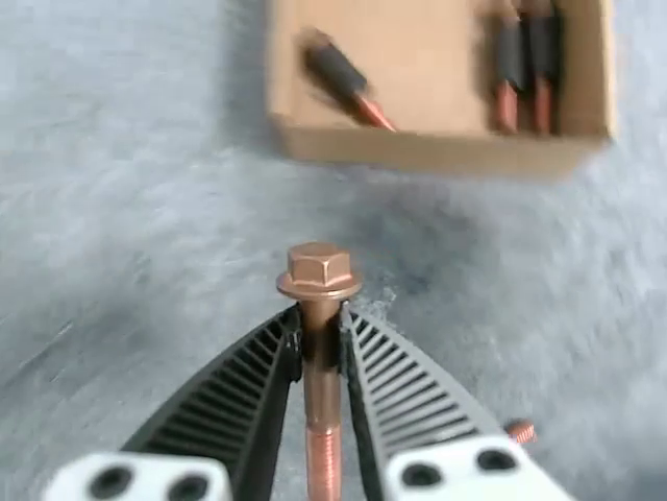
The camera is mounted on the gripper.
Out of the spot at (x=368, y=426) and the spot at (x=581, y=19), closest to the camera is the spot at (x=368, y=426).
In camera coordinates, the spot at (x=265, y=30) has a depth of 280 mm.
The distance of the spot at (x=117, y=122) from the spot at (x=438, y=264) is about 198 mm.
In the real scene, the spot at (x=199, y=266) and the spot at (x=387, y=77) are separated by 148 mm, point to point.
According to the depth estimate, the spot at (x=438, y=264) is 247 mm from the camera.
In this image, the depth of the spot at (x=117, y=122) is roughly 271 mm.
